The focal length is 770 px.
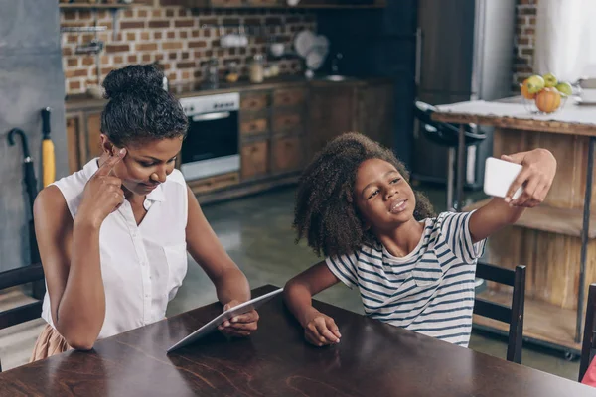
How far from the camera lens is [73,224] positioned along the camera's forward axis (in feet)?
5.86

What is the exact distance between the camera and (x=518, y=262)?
380 centimetres

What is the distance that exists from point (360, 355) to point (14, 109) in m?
2.92

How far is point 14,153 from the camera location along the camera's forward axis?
3.98 m

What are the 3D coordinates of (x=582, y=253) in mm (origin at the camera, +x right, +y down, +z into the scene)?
(1218, 236, 3312)

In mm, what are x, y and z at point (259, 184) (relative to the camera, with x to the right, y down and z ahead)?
(-324, -122, 6547)

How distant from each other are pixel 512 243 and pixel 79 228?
2.65 meters

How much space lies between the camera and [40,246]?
5.83 feet

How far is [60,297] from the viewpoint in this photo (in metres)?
1.74

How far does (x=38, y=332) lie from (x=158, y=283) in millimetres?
1887

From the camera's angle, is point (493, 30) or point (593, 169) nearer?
point (593, 169)

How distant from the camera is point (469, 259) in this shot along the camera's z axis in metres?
1.93

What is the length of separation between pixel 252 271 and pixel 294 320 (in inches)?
104

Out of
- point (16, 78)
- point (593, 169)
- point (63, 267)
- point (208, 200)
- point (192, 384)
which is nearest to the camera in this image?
point (192, 384)

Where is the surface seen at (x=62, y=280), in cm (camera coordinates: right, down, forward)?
(-53, 19, 175)

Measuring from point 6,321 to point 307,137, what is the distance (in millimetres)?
5218

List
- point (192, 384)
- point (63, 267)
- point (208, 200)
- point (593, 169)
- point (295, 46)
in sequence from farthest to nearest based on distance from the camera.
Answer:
point (295, 46) > point (208, 200) > point (593, 169) > point (63, 267) > point (192, 384)

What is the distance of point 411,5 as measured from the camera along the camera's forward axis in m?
6.86

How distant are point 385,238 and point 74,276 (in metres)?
0.78

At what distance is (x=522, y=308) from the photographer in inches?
74.4

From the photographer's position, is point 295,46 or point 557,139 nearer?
point 557,139

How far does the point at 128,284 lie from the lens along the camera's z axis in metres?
1.88

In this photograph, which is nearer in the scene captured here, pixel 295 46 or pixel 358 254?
pixel 358 254
